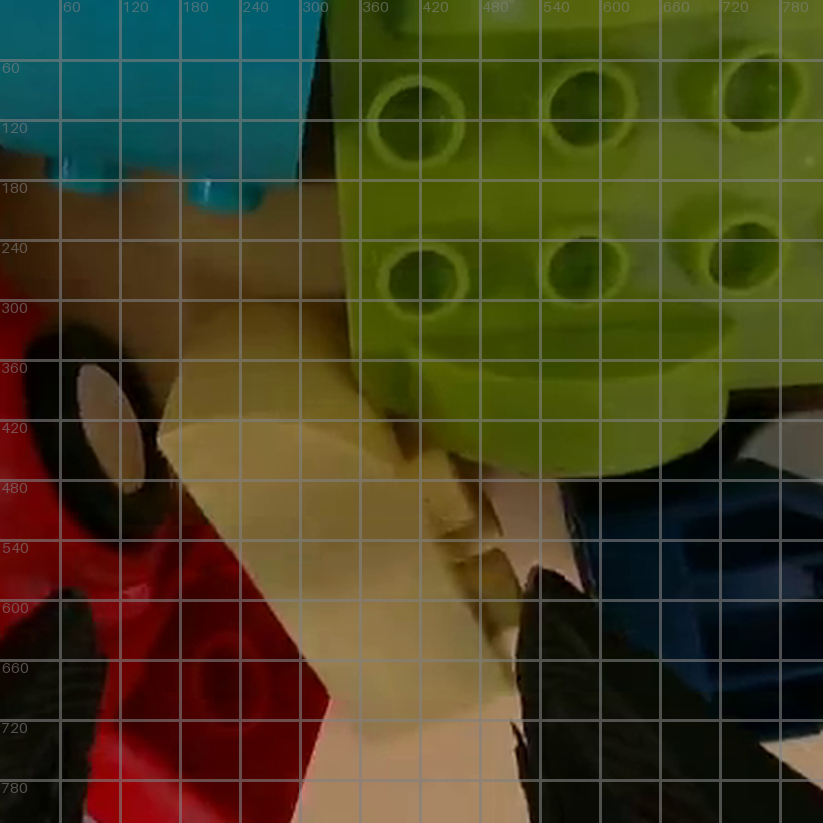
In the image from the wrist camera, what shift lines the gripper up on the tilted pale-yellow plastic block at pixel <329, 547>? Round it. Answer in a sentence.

Aiming the tool tip at the tilted pale-yellow plastic block at pixel <329, 547> without moving forward requires 0 centimetres to the right and 1 centimetre up.

